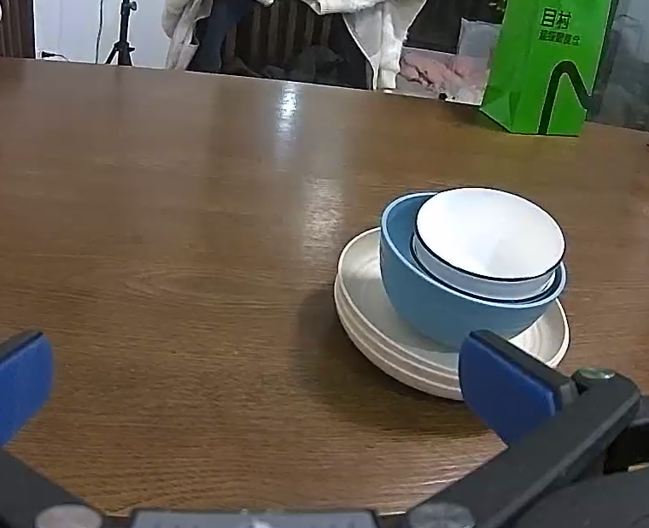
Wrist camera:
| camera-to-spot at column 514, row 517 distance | 6.9 cm |
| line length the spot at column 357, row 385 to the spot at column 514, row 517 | 40.7 cm |
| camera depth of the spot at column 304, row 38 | 171.4 cm |
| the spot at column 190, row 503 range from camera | 35.6 cm |
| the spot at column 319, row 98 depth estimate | 99.0 cm |
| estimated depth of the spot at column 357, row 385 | 47.1 cm |
